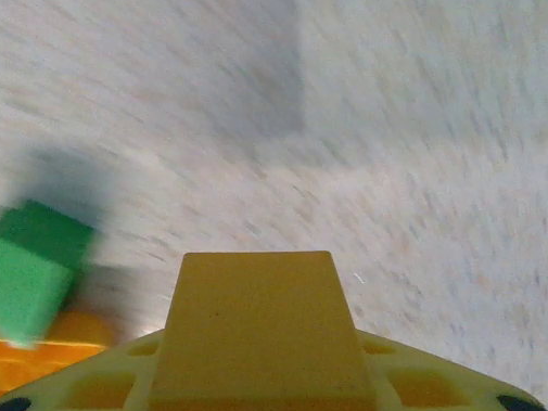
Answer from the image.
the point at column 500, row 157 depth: 5.9 inches.
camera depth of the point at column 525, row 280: 6.4 inches.
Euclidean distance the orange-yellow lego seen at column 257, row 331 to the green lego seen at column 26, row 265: 3.3 inches.
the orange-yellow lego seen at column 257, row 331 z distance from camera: 2.8 inches.
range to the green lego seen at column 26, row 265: 4.7 inches.
